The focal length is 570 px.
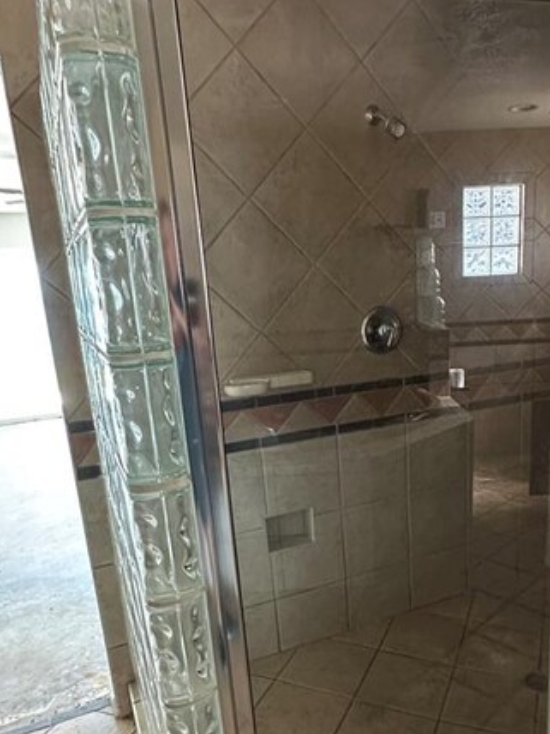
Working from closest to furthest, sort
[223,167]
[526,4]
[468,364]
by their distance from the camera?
[526,4] < [223,167] < [468,364]

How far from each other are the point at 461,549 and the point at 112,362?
134 centimetres

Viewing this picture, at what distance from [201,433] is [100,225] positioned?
0.92 ft

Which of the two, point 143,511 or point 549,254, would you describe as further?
point 549,254

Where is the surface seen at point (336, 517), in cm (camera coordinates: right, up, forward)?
(19, -45, 161)

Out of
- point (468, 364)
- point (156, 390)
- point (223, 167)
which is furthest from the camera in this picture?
point (468, 364)

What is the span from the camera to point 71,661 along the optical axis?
6.39ft

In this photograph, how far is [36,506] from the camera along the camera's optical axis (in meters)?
3.67

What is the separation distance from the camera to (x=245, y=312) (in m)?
1.43

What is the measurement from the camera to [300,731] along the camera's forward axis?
4.12 ft

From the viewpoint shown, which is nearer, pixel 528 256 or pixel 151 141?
pixel 151 141

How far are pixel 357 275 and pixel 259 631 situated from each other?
3.11 feet

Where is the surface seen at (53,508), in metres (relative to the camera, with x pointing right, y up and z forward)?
(-1.31, -0.89, 3.60)

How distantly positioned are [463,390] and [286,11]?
0.99 metres

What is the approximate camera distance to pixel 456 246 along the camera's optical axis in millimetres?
1552

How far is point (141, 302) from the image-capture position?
0.68 m

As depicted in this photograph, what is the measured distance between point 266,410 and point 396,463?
472 millimetres

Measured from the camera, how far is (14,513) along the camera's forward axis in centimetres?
358

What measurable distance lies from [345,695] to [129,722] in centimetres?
63

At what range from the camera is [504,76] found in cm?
133

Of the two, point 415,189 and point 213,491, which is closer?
point 213,491

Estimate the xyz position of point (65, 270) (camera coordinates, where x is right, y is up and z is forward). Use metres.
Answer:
(-0.50, 0.22, 1.54)

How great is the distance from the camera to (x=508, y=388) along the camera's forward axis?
1.45 m
